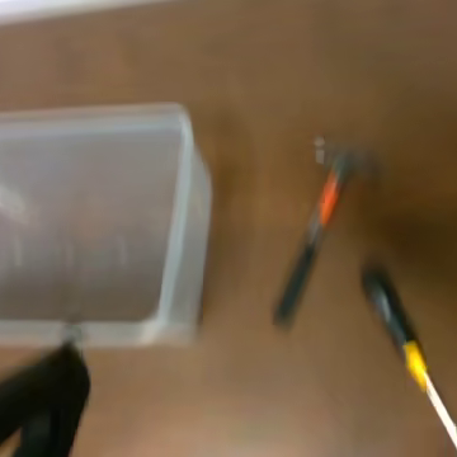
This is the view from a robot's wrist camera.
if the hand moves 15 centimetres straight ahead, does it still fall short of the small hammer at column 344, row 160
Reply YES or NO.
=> YES
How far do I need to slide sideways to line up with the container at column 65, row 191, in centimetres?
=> left: 23.6 centimetres
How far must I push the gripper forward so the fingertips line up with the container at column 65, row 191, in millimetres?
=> 347 millimetres
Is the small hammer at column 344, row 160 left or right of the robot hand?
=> right
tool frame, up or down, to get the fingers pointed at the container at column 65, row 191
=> down
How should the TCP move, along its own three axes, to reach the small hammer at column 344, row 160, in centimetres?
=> right: 6.1 centimetres, down: 3.9 centimetres and forward: 32.8 centimetres
